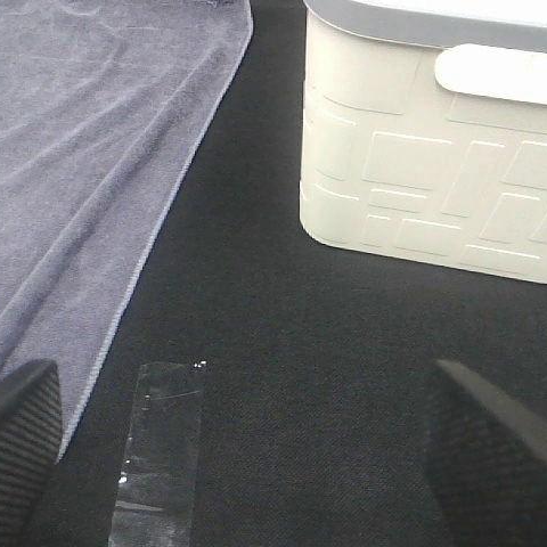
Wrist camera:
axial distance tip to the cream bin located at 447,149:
10 inches
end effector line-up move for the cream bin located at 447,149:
Right by 5 inches; up by 0 inches
